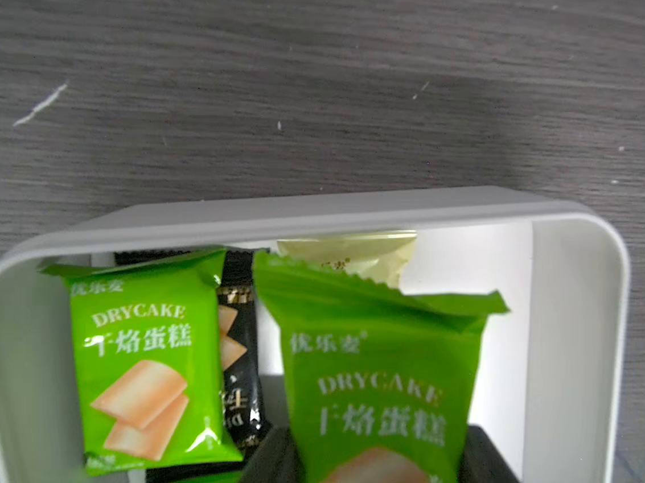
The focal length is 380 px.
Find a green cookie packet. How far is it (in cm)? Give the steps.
Location: (145, 311)
Endpoints: (134, 265), (153, 467)
Size in pixels = sqrt((153 - 134)^2 + (467 - 265)^2) = 203 px
Real size: about 6.5 cm
Distance from the camera = focal length * real size / size in pixels = 380 * 6.5 / 203 = 12.2 cm
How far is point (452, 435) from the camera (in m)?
0.08
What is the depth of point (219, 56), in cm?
14.1
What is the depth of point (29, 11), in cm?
13.0
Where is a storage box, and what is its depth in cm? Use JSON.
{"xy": [525, 244], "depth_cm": 17.1}
